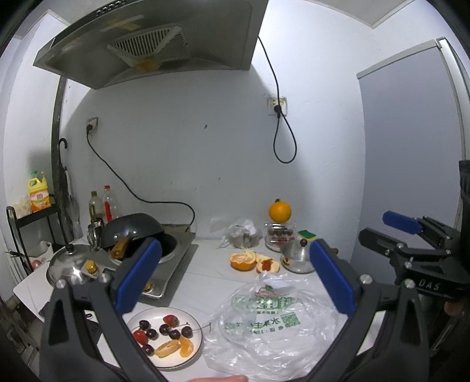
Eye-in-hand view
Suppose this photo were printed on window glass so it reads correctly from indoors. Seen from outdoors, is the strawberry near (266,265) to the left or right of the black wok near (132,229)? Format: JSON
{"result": "left"}

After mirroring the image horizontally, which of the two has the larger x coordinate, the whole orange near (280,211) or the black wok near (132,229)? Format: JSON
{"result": "the black wok"}

